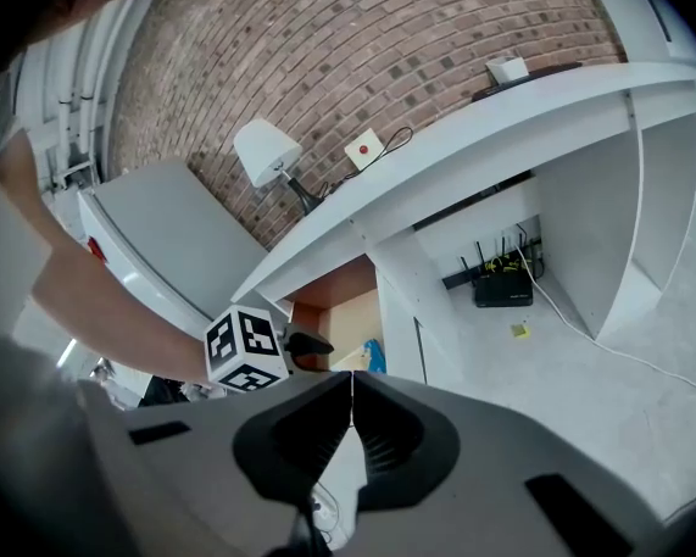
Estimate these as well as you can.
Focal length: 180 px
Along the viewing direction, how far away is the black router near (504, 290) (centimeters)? roughly 65.3cm
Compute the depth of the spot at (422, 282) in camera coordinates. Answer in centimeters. roughly 50.4cm
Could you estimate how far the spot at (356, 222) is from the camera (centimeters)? roughly 27.9cm
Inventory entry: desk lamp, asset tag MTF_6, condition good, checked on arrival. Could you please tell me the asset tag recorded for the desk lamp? The asset tag recorded for the desk lamp is MTF_6.
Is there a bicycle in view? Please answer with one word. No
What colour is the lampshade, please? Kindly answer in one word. White
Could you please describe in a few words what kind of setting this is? Indoors, by a white desk
